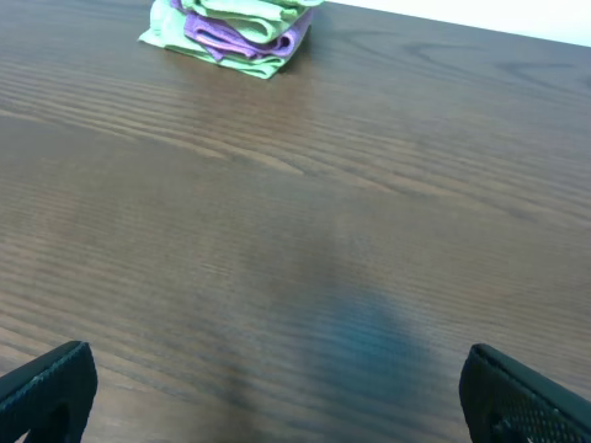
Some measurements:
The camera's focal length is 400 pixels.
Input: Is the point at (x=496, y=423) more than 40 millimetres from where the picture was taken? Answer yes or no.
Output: yes
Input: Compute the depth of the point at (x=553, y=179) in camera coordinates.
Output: about 349 millimetres
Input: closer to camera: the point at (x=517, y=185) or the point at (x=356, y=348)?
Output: the point at (x=356, y=348)
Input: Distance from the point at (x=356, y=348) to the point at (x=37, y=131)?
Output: about 296 millimetres
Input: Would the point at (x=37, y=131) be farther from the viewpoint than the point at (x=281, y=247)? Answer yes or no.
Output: yes
